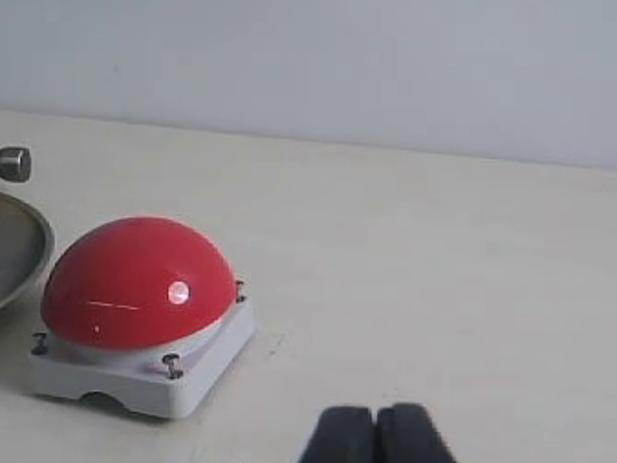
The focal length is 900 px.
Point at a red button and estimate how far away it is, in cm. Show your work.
Position in the image: (141, 282)
Edge pixels: (48, 283), (235, 283)
Apparent span = 235 - 48 = 187 px
Physical span ≈ 8.9 cm
Depth = focal length * physical span / apparent span = 900 * 8.9 / 187 = 42.8 cm
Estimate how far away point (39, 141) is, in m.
0.736
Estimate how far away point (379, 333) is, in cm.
49.3
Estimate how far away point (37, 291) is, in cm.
53.2
